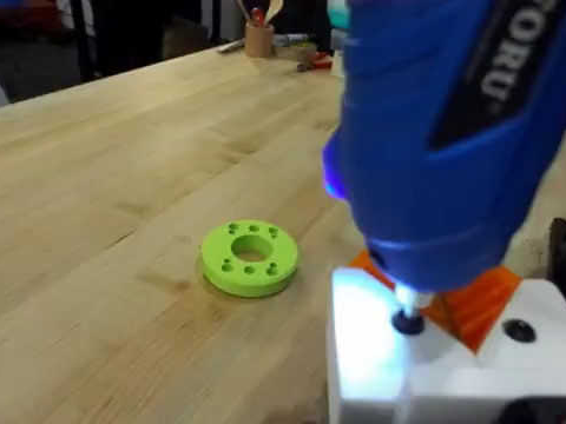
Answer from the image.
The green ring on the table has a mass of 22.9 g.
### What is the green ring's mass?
The green ring's mass is 22.9 g.

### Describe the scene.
A blue power tool with a black label is held over a white and orange piece on a light wooden tabletop, lighting it up brightly. A green ring with holes lies on the table to the left. Farther back are a small container holding utensils and some other items.

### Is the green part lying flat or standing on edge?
It is lying flat on the table.

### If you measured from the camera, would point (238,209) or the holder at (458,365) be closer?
The holder at (458,365).

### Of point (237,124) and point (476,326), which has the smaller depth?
Point (476,326).

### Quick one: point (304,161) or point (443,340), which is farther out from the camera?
Point (304,161).

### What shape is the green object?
It is a round, thick ring with a large hole in the middle and smaller holes around it.

